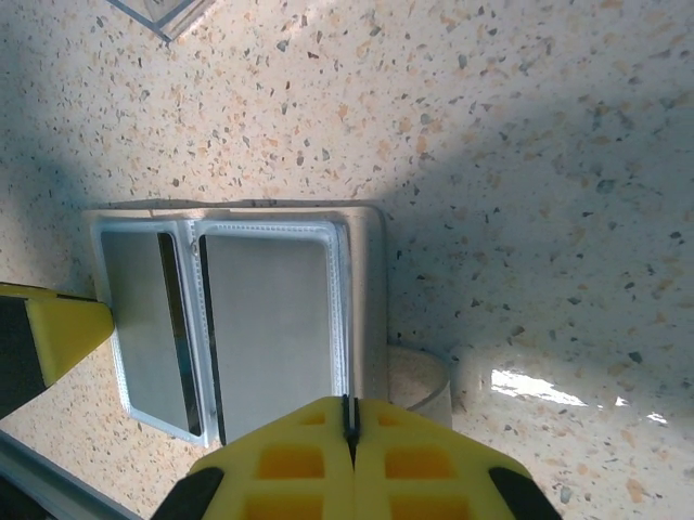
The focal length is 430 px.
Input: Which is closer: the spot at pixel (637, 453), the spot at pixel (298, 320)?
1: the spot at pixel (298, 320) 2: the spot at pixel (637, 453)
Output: 2
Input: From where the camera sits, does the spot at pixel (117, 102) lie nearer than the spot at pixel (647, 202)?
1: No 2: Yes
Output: 1
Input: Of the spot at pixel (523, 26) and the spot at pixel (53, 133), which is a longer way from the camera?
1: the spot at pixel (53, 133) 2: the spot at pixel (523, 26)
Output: 1
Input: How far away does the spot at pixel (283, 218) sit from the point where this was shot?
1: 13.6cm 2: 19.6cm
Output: 1
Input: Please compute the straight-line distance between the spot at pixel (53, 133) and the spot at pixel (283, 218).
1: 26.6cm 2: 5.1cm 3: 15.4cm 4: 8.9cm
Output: 3
